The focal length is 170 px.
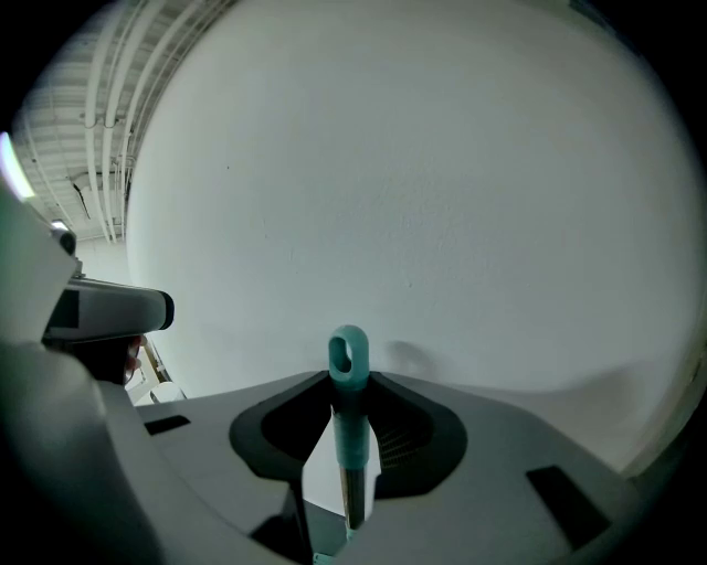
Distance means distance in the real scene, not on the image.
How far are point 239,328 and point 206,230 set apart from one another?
4.77 inches

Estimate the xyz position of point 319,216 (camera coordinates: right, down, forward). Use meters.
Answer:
(-0.021, -0.042, 0.099)

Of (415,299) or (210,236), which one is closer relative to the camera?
(415,299)

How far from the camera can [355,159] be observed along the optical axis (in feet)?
0.27

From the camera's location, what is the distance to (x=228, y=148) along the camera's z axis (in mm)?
118

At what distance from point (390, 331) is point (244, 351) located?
0.17 m

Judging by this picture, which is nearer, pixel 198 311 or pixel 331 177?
pixel 331 177

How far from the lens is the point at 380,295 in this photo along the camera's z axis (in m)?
0.10

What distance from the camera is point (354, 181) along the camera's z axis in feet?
0.28

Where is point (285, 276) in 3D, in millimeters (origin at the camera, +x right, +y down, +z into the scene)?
(-50, -6, 118)

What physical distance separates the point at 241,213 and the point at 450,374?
20.2cm

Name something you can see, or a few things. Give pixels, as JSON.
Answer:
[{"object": "mop handle", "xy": [349, 436]}]

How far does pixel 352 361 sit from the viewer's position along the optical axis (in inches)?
3.71

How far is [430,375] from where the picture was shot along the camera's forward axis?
9.4 cm

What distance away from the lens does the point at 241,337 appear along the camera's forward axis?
0.525 ft

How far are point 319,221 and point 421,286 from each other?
0.07 meters

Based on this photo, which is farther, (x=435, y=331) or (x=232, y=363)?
(x=232, y=363)

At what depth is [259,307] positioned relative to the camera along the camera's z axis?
13.8 centimetres
